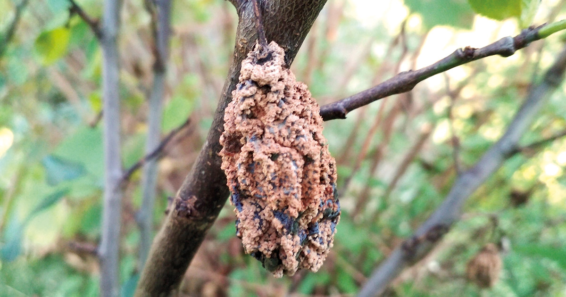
1. What depth would a depth sensor at the camera report for the small side branch at 153,152 (inches)?
7.2 inches
